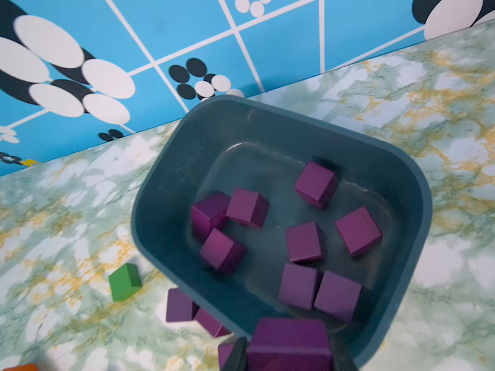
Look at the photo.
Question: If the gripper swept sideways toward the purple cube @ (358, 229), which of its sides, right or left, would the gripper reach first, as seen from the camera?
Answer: left

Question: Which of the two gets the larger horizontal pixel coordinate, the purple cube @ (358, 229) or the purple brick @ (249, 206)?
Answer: the purple cube

